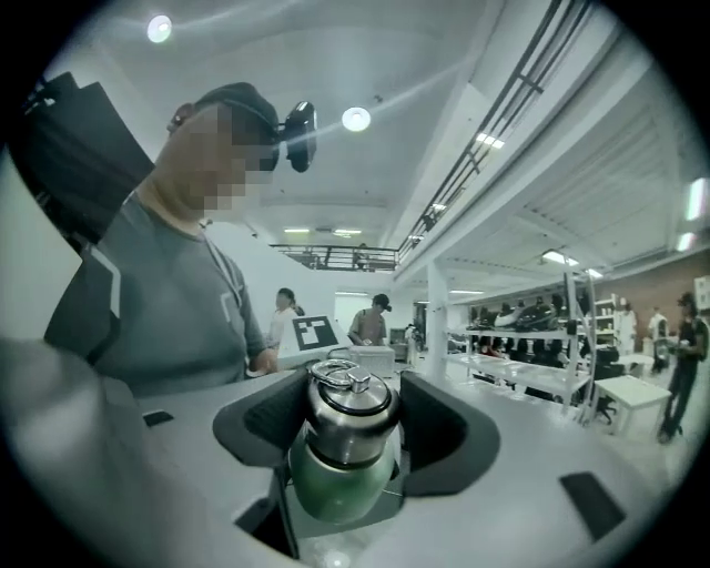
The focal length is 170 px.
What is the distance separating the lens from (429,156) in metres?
3.168

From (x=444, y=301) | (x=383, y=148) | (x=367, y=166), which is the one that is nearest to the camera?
(x=444, y=301)

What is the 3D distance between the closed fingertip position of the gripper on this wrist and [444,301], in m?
3.004

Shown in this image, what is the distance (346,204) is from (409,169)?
252.9cm

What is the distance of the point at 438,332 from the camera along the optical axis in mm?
2583

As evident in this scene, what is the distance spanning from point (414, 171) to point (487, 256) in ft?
9.191

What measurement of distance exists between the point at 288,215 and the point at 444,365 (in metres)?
7.080

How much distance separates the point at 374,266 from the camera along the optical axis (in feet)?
19.627

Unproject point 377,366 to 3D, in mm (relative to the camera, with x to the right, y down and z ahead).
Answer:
(210, 721, 1486)

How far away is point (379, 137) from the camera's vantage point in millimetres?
2933

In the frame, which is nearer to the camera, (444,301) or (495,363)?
(495,363)

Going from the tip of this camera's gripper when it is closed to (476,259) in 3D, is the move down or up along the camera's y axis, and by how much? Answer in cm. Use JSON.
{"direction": "up", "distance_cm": 73.5}

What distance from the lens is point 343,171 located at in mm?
4077

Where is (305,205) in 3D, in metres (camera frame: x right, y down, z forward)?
(-1.825, -3.088, 5.653)

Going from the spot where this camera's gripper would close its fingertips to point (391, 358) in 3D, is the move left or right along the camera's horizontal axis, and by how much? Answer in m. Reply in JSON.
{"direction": "right", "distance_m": 0.345}

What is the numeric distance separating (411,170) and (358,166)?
1374 millimetres

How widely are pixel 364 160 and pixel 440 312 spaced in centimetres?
400.0

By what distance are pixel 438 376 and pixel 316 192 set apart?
5911 mm

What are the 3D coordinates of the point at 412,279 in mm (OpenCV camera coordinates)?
(1474, -280, 4225)

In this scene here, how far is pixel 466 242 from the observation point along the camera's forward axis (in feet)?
6.825

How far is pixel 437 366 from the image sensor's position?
2.493 meters

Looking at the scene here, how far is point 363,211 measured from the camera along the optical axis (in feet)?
19.105

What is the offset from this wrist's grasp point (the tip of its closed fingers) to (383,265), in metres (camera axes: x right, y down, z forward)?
(1.021, -0.928, 5.896)

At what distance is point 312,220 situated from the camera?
6.587 meters

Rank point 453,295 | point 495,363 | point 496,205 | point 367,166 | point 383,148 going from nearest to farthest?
point 496,205, point 495,363, point 383,148, point 367,166, point 453,295

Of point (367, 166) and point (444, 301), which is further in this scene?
point (367, 166)
